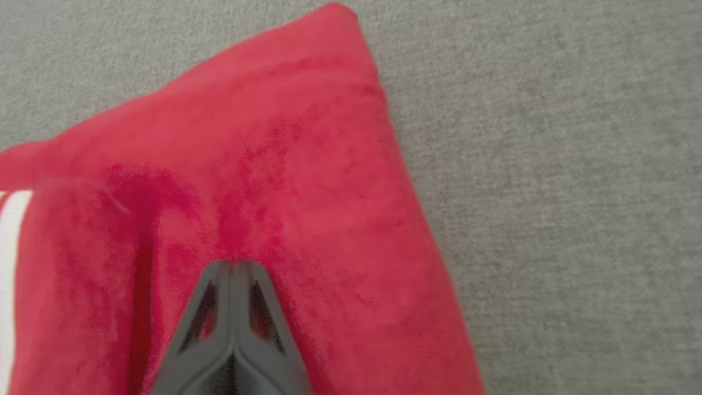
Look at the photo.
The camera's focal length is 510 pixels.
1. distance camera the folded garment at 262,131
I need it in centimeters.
Close to 12.2 centimeters.
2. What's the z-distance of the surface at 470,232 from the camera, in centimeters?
The depth is 12.1 centimeters.
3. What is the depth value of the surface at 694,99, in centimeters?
Its depth is about 12.5 centimeters.
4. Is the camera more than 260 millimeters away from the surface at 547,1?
no
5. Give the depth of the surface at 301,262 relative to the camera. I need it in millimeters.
Looks like 106 millimeters.
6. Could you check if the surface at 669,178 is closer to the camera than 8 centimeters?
no
